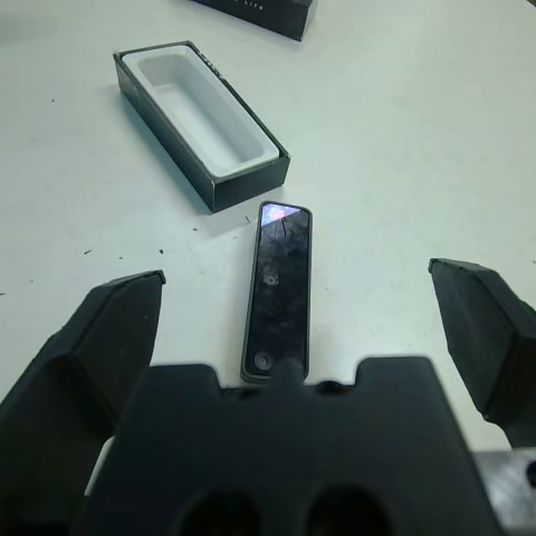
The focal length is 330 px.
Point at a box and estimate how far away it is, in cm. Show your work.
Pixel: (222, 147)
Edges: (148, 47), (258, 193)
Size in the image = √((258 - 148)² + (193 - 47)²) = 183 px
True size ≈ 10.8 cm
Distance = focal length × true size / size in the image = 330 × 10.8 / 183 = 19.5 cm
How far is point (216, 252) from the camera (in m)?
0.17
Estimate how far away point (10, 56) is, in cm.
19.4
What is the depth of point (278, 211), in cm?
17.6
